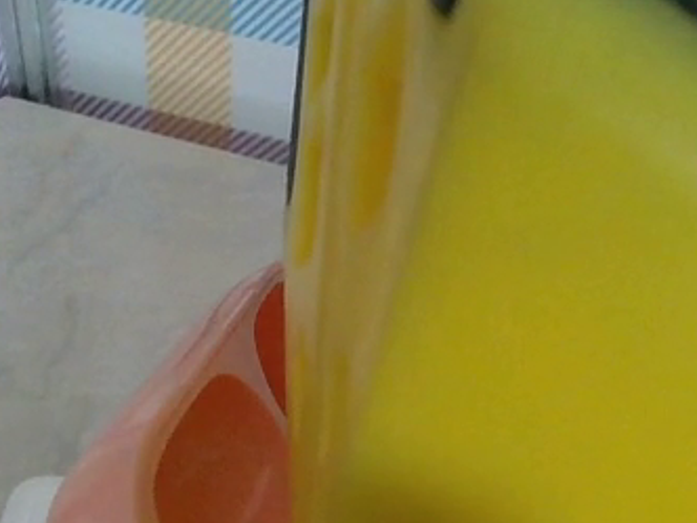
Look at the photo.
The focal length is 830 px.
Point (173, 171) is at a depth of 681 millimetres.
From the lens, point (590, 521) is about 41 millimetres away.
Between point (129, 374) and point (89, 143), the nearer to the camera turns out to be point (129, 374).
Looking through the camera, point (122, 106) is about 832 millimetres away.
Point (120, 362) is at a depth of 470 millimetres.
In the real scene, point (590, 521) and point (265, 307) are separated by 51 millimetres, point to point.
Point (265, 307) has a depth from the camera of 86 millimetres.
